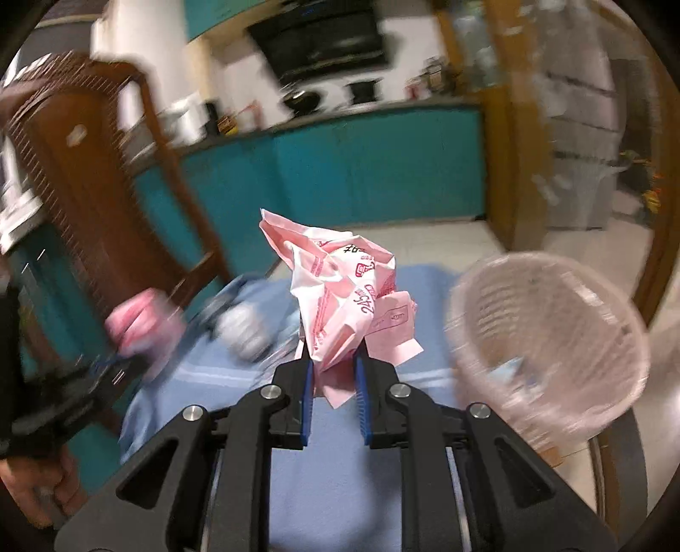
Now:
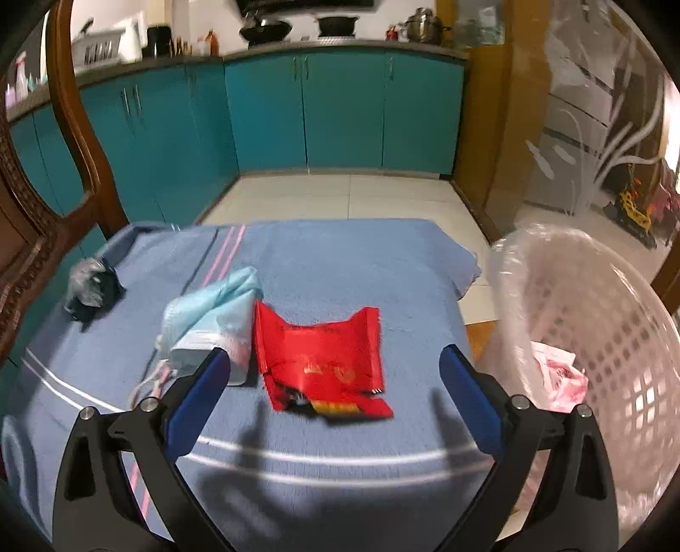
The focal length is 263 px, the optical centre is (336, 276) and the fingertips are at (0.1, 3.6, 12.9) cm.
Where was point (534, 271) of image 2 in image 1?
[482, 298]
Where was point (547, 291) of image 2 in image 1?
[505, 311]
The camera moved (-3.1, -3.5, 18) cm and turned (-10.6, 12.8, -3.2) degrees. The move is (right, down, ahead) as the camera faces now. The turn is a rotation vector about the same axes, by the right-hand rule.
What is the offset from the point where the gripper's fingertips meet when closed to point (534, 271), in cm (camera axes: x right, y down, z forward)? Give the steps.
Same point in image 1: (482, 298)
Lens distortion: too large to triangulate
Estimated depth ≈ 17.3 cm
Right of the camera ≈ 16.6 cm
Down from the camera ≈ -0.4 cm
From the fingertips = (right, down, depth) − fingertips = (16.6, -0.4, 17.3) − (0.1, 3.6, 12.9) = (16.5, -4.0, 4.4) cm
Between the fingers? no
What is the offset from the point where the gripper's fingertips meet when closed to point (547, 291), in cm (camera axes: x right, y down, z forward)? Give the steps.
Same point in image 1: (505, 311)
Lens distortion: too large to triangulate
Estimated depth ≈ 20.9 cm
Right of the camera ≈ 22.2 cm
Down from the camera ≈ 1.6 cm
From the fingertips = (right, down, depth) − fingertips = (22.2, 1.6, 20.9) − (0.1, 3.6, 12.9) = (22.1, -2.0, 8.0) cm
Between the fingers? no
